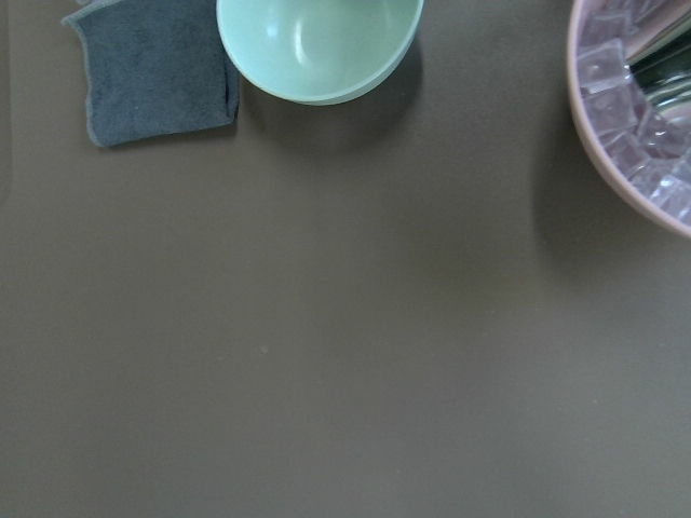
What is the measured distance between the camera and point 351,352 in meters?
0.355

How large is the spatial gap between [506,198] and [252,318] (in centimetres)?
20.1

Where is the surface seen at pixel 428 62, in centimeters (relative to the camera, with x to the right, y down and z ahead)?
(5.7, -13.6, 34.8)

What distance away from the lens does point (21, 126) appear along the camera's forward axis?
42.6cm

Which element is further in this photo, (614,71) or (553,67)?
(553,67)

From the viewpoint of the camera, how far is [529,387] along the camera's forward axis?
32.6 cm

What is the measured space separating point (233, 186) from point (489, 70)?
0.658 ft

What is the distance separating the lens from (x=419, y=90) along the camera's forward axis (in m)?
0.349

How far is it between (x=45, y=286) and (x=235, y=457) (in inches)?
8.42

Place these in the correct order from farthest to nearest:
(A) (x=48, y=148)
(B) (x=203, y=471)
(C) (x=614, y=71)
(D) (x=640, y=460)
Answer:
(A) (x=48, y=148)
(B) (x=203, y=471)
(D) (x=640, y=460)
(C) (x=614, y=71)

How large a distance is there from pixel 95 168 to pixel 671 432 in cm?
45.5

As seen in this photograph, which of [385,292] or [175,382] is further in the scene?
[175,382]

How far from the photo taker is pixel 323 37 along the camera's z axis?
356mm

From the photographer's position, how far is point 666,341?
1.013 ft

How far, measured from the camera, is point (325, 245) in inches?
14.23

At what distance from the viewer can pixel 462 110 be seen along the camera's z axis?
0.342m

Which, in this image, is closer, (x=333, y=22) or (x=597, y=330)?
(x=597, y=330)

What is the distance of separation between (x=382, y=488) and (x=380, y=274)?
0.149 m

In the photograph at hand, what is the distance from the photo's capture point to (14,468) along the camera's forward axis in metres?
0.418

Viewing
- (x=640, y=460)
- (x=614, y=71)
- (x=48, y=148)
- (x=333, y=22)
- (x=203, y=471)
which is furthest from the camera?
(x=48, y=148)

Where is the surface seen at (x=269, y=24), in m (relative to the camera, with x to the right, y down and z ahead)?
(-0.055, -0.165, 0.353)

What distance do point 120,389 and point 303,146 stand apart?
9.47 inches

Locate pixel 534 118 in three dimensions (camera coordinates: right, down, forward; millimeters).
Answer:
(125, -92, 331)
